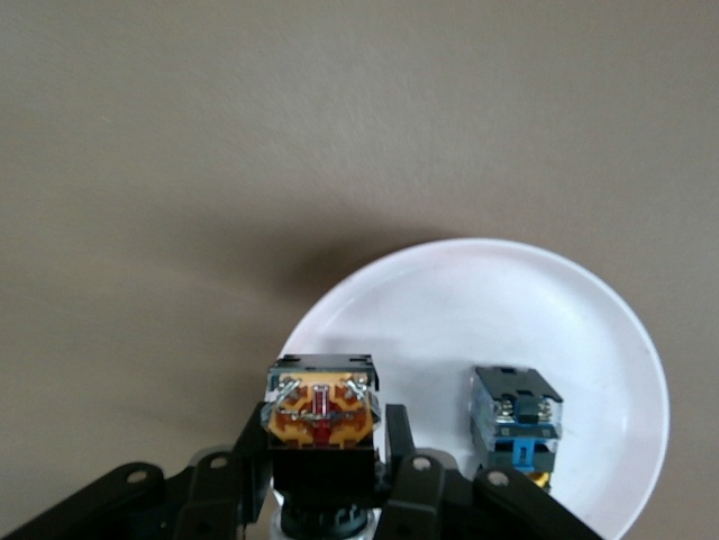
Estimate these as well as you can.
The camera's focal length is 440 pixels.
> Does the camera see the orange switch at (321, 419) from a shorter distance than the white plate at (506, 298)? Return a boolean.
True
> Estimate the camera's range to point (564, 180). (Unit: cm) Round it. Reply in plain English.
Point (564, 180) sits 19 centimetres from the camera.
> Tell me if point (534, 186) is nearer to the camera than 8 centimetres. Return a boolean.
False
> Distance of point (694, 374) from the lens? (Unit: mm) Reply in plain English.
From where the picture was taken, point (694, 374) is about 210 millimetres away.
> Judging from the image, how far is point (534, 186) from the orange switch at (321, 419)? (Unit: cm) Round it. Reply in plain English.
In the real scene, point (534, 186) and the orange switch at (321, 419) are separated by 14 centimetres, point to point.
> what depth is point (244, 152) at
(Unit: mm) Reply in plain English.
The distance between the lens and point (244, 152) is 191 millimetres.
